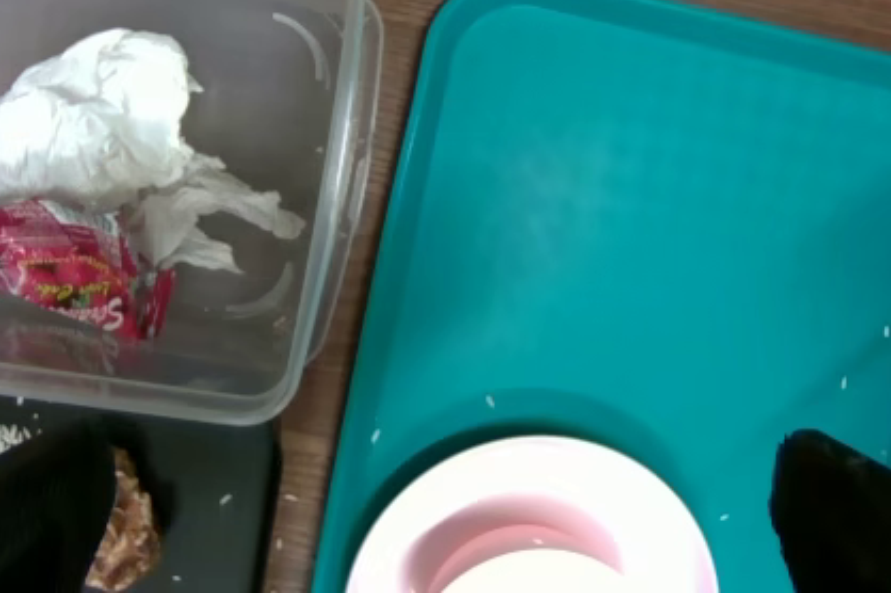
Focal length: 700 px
Please estimate the fingertips' distance from the teal tray at (695,188).
1. 130 centimetres
2. 62 centimetres
3. 30 centimetres
3
Please estimate the fingertips' distance from the red wrapper at (39,250).
1. 12 centimetres
2. 25 centimetres
3. 52 centimetres
2
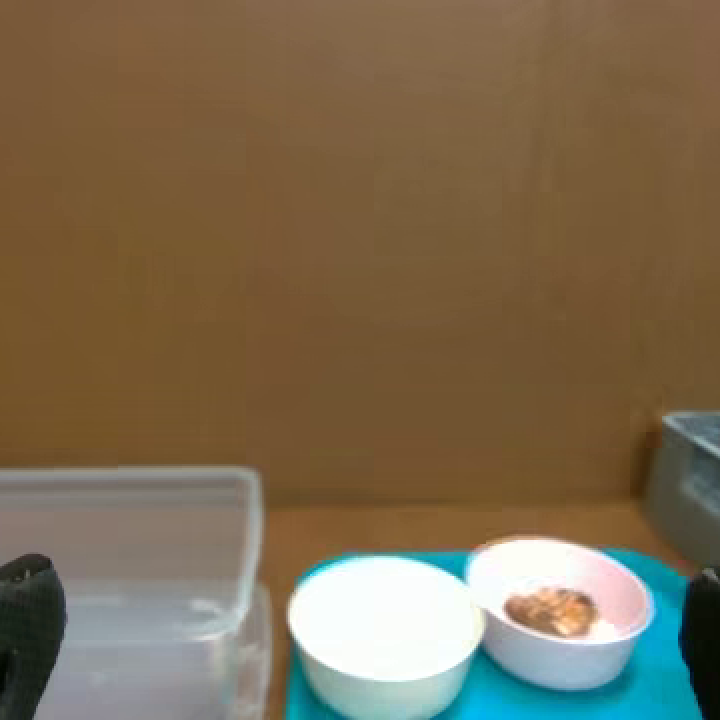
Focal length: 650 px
Please estimate the fingertips' distance from the small white bowl at (519,567).
1. 42 centimetres
2. 28 centimetres
1
